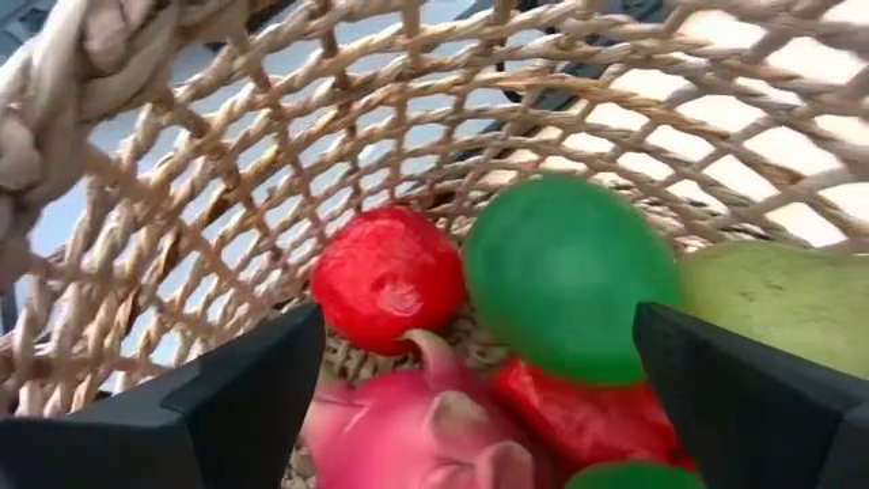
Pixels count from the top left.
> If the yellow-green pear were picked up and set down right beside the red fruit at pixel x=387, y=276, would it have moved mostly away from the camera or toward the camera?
away from the camera
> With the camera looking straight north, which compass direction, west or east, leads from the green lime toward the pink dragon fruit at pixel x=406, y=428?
west
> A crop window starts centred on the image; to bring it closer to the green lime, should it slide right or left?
right
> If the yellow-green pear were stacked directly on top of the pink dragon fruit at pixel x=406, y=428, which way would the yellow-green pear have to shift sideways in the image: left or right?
left
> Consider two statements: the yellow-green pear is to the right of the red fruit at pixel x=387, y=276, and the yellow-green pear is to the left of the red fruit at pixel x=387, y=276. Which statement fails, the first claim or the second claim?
the second claim
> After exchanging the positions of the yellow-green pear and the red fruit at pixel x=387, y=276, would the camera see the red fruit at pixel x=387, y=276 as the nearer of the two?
yes
